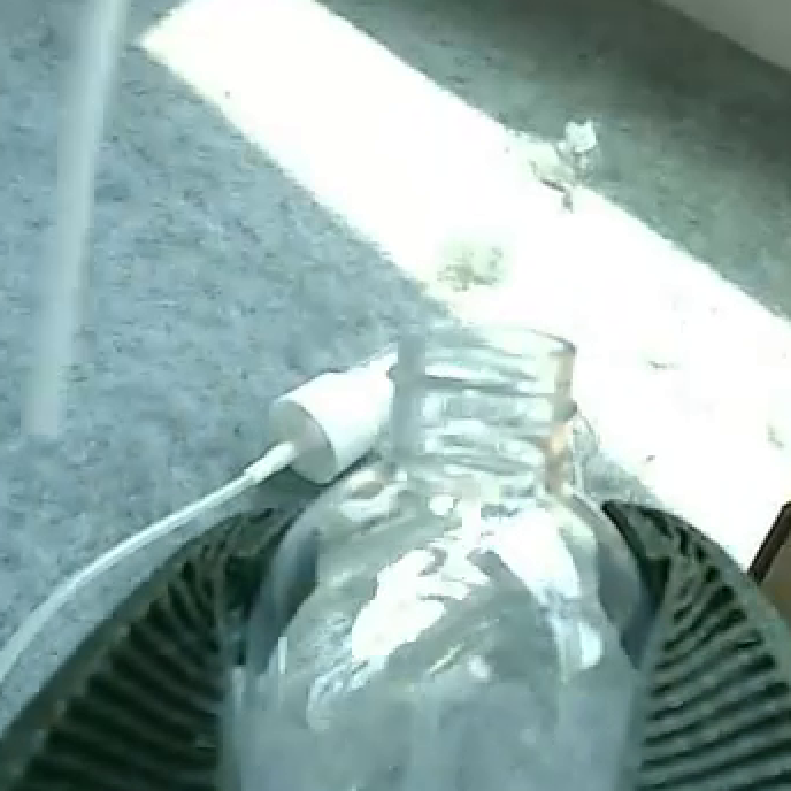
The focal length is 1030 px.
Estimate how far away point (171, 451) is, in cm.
25.3
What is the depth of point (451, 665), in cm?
9.8
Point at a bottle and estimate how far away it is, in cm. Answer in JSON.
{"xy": [440, 679], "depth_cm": 9.7}
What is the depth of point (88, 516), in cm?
23.5
